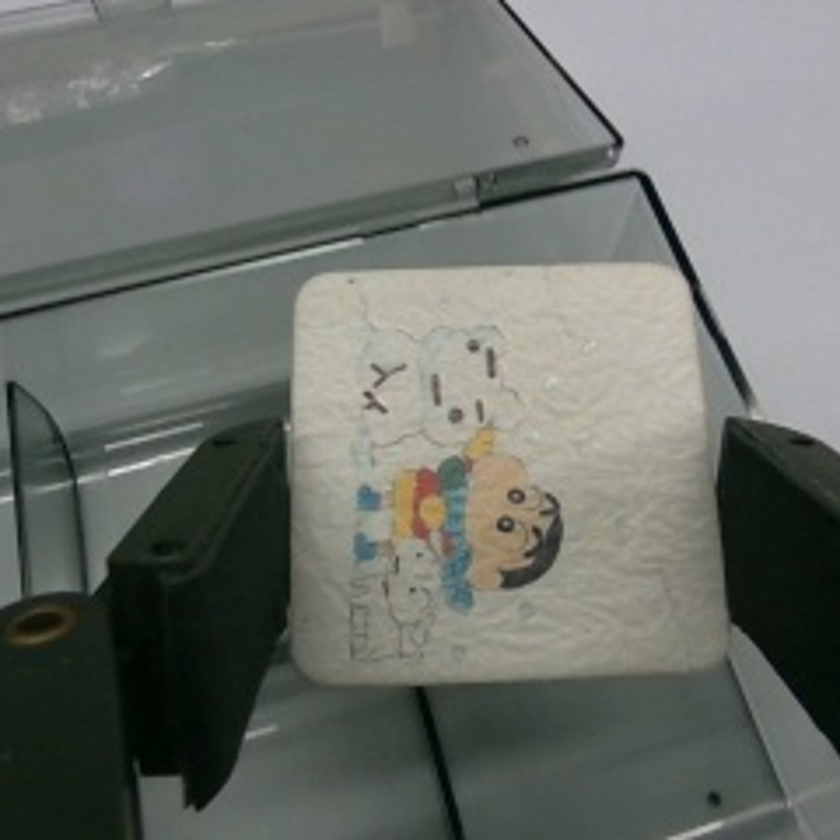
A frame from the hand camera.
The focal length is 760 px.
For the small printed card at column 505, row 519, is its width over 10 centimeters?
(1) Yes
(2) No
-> 2
